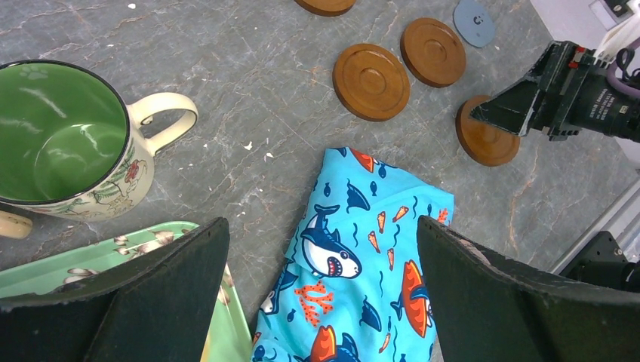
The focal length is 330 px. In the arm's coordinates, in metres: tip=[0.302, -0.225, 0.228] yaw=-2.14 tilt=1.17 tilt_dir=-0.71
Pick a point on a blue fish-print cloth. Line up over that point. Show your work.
Blue fish-print cloth: at (345, 303)
Where the gripper would land: (261, 250)
Offset right in the picture ≈ 0.083 m
Offset up in the picture ≈ -0.054 m
Picture right, in the arm's axes = (cos(yaw), sin(yaw)) = (cos(-2.14), sin(-2.14)) = (-0.539, -0.842)
Picture up, in the arm's axes = (-sin(yaw), cos(yaw)) = (0.842, -0.539)
Move = offset right * picture right + offset up * picture up = 0.083 * (-0.539, -0.842) + (-0.054) * (0.842, -0.539) = (-0.090, -0.041) m
Goal = tip + move = (0.302, -0.225) + (-0.090, -0.041) = (0.212, -0.266) m
Length of the move = sqrt((-0.090)^2 + (-0.041)^2) = 0.099 m
Already lined up (within 0.02 m)? 0.099 >= 0.02, so no
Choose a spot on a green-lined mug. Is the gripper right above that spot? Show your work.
Green-lined mug: at (76, 150)
Where the gripper would land: (261, 250)
Offset right in the picture ≈ -0.180 m
Offset up in the picture ≈ 0.090 m
Picture right, in the arm's axes = (cos(yaw), sin(yaw)) = (cos(-2.14), sin(-2.14)) = (-0.539, -0.842)
Picture up, in the arm's axes = (-sin(yaw), cos(yaw)) = (0.842, -0.539)
Move = offset right * picture right + offset up * picture up = -0.180 * (-0.539, -0.842) + 0.090 * (0.842, -0.539) = (0.173, 0.103) m
Goal = tip + move = (0.302, -0.225) + (0.173, 0.103) = (0.475, -0.122) m
Length of the move = sqrt(0.173^2 + 0.103^2) = 0.201 m
Lined up (within 0.02 m)? 0.201 >= 0.02, so no
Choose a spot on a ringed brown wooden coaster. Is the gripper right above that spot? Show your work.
Ringed brown wooden coaster: at (434, 56)
Where the gripper would land: (261, 250)
Offset right in the picture ≈ 0.240 m
Offset up in the picture ≈ 0.285 m
Picture right, in the arm's axes = (cos(yaw), sin(yaw)) = (cos(-2.14), sin(-2.14)) = (-0.539, -0.842)
Picture up, in the arm's axes = (-sin(yaw), cos(yaw)) = (0.842, -0.539)
Move = offset right * picture right + offset up * picture up = 0.240 * (-0.539, -0.842) + 0.285 * (0.842, -0.539) = (0.111, -0.356) m
Goal = tip + move = (0.302, -0.225) + (0.111, -0.356) = (0.413, -0.581) m
Length of the move = sqrt(0.111^2 + (-0.356)^2) = 0.373 m
Lined up (within 0.02 m)? 0.373 >= 0.02, so no
